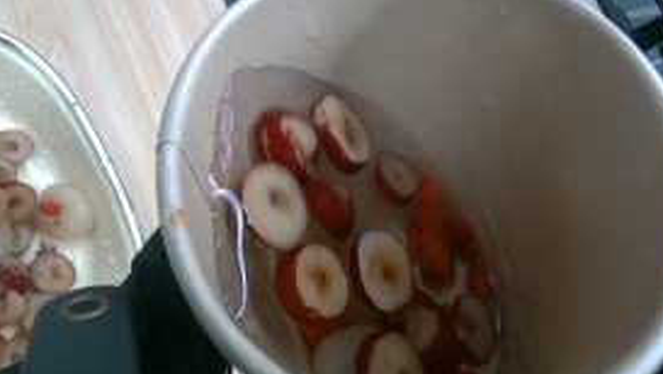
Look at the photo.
**Guess how far pixel <69, 329> is from the lens. (in cm) Just the number.**
6.4

**So how far away from us is the tub at pixel <83, 139> in this picture, in cm? Just the number.**
21.2

**Judging from the image, how far is pixel <3, 329> from pixel <66, 244>, in cm? Just the number.**
3.7

**In the actual world, pixel <176, 241> is how far from the tub at pixel <83, 139>, in cm? Just the number.**
16.7

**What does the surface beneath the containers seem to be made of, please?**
It looks like light wood or a wood-effect material.

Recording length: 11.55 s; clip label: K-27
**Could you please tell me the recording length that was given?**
11.55 s

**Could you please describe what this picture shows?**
A pale round container holds liquid with pieces of red-skinned, pale-fleshed fruit, many with holes through the middle, and a shiny basin with more pieces sits to the left on a wood-grain surface.

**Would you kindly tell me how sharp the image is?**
The image is rather soft and slightly blurry.

